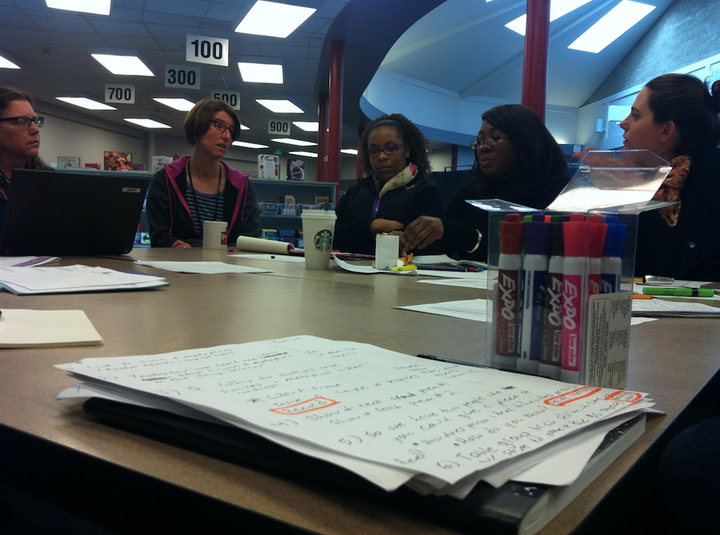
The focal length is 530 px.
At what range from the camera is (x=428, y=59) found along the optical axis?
32.4 feet

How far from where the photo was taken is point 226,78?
24.6 feet

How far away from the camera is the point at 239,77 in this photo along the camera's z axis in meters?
7.46

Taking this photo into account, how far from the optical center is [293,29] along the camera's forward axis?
5.60 meters

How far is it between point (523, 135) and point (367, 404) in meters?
2.12

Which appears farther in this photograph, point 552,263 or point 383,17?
point 383,17

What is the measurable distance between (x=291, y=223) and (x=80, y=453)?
15.2 ft

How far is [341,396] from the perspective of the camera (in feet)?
1.12

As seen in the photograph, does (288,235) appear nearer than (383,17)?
Yes

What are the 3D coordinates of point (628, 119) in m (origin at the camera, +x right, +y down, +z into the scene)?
(1.05, -0.58, 2.08)

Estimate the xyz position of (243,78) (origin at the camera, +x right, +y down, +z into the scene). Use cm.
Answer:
(-164, -266, 748)

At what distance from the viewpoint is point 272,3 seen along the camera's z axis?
16.2ft

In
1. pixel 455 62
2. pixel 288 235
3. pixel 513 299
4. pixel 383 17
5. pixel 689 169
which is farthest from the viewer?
pixel 455 62

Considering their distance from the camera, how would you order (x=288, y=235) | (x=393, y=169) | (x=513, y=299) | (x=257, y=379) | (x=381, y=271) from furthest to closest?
(x=288, y=235)
(x=393, y=169)
(x=381, y=271)
(x=513, y=299)
(x=257, y=379)

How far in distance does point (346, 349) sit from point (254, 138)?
42.6 ft

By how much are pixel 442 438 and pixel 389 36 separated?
678 centimetres

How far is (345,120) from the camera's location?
10.6m

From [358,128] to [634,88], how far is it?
207 inches

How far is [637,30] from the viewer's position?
31.4ft

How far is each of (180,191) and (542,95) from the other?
8.95 ft

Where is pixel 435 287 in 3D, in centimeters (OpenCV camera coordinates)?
(16, 4, 115)

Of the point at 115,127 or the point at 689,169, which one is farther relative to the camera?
the point at 115,127

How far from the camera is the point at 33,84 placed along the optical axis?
791 cm
